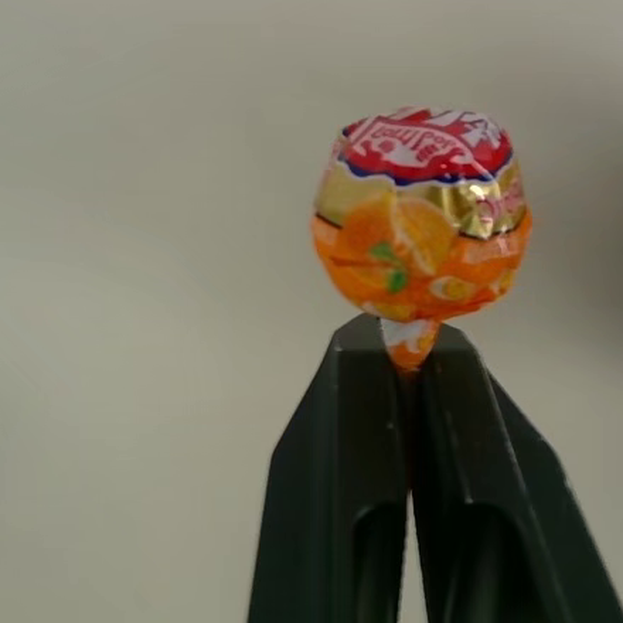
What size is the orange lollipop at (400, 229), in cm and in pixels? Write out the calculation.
True span: about 3.2 cm
Endpoints: (334, 284), (510, 141)
Apparent span = sqrt((510 - 334)^2 + (284 - 141)^2) = 227 px
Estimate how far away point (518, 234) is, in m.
0.074
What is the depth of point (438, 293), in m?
0.071
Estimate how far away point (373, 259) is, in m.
0.071
